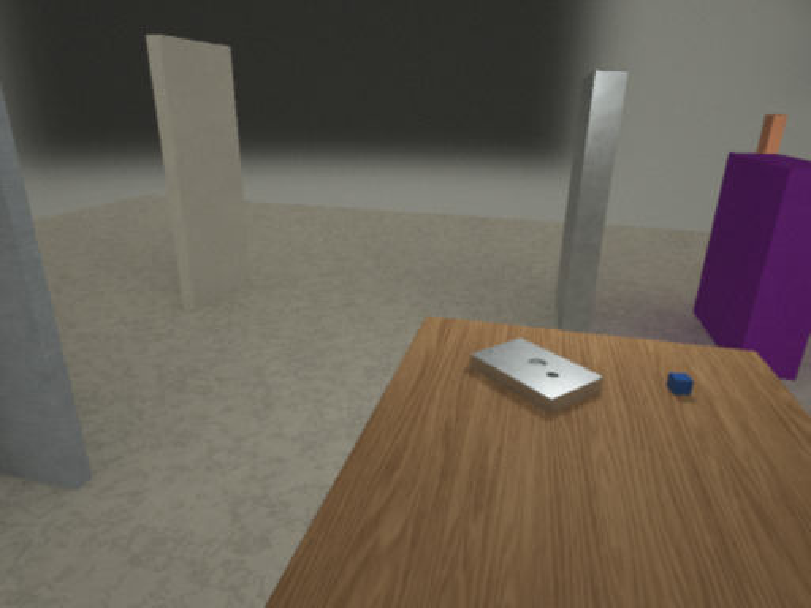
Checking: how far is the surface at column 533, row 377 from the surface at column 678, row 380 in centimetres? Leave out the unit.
19.9
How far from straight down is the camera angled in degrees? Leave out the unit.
69
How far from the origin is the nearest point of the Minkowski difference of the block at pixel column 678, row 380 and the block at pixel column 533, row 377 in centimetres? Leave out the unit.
9.7
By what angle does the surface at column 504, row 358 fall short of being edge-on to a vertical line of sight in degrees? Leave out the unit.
90
